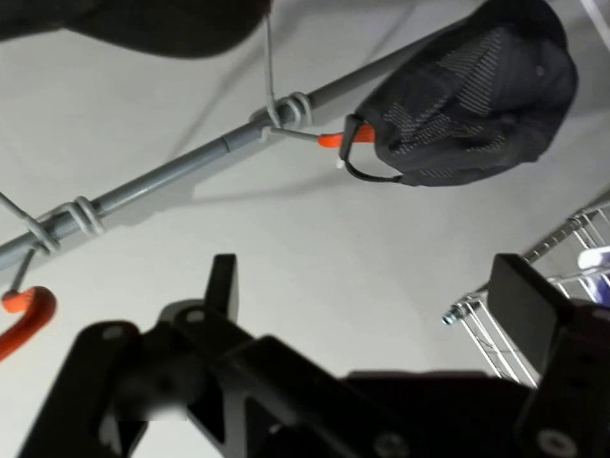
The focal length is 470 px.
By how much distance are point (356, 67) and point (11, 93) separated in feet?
2.080

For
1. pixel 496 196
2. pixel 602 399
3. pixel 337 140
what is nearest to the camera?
pixel 602 399

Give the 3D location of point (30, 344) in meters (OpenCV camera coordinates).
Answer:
(-0.414, 0.174, 0.681)

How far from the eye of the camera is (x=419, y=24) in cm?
104.2

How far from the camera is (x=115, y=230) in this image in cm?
74.7

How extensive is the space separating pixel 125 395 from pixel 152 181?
57.0cm

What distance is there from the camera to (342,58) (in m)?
0.955

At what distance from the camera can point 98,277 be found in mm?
727

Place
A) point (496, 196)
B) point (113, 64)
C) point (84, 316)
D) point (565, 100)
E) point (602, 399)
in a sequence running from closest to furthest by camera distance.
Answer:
point (602, 399) < point (565, 100) < point (84, 316) < point (113, 64) < point (496, 196)

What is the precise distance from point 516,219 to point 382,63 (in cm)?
48.5

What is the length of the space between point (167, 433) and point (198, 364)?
2.371 ft

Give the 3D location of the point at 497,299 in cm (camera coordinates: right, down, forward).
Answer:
(6.4, 2.4, 15.9)

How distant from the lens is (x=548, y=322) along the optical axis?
13.1 cm

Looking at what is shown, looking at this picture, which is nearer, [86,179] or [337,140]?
[337,140]

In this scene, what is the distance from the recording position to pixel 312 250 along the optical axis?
2.843ft

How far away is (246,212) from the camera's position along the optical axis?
0.831 meters

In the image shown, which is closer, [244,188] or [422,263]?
[244,188]

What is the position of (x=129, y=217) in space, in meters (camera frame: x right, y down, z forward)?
(-0.291, -0.020, 0.757)

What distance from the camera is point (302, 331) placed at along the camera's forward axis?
0.837 m

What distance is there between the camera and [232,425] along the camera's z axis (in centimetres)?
9.8

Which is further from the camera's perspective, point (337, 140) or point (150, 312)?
point (150, 312)

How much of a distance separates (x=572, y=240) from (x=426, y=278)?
1.240 feet

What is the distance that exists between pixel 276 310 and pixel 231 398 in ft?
2.424
